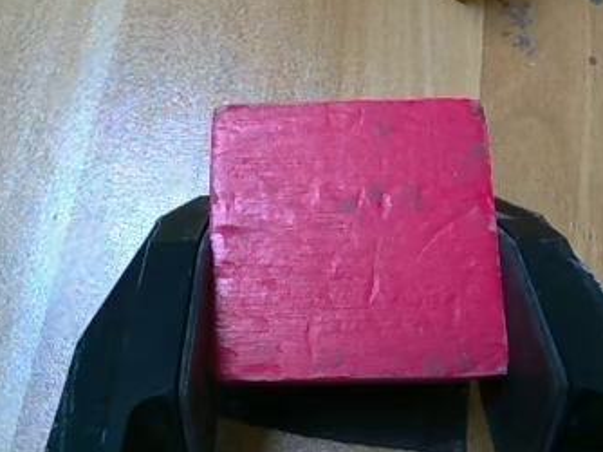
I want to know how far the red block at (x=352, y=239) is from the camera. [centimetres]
That's 10.7 centimetres.
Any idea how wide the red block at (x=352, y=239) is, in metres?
Probably around 0.043 metres.
